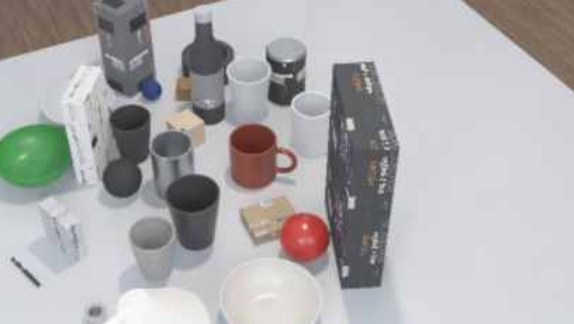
Query: Can you tell how far the box near (89, 124) is from the camera (m)? Roughly is fine.
Result: 1.3
Query: How far is the spot at pixel (165, 231) from me, looking through this camera (m)? Roughly is fine.
Result: 1.2
Query: Depth ordering question: the bowl near (33, 155) in front of the spot at pixel (234, 303) relative to the camera?
Result: no
Query: dist the box near (89, 124) to the spot at pixel (165, 231) (m)? Roughly is fine.
Result: 0.2
